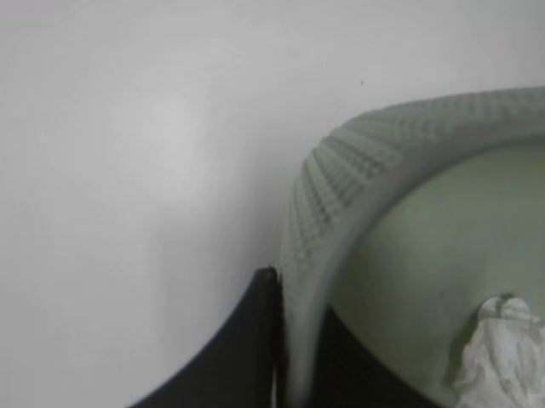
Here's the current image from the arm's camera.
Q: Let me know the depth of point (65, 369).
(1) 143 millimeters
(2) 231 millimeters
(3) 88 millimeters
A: (2)
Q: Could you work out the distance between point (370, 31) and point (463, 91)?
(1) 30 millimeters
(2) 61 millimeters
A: (2)
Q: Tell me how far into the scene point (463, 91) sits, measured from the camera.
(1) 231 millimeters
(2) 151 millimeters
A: (1)
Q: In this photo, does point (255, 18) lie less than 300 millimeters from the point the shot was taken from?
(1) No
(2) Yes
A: (2)
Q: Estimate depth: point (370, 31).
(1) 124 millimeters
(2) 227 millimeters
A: (2)
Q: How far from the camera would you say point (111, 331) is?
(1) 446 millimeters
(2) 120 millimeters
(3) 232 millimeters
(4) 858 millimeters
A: (3)
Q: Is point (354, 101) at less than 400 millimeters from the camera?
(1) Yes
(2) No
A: (1)
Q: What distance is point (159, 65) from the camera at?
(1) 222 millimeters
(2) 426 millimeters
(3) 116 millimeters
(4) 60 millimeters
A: (1)
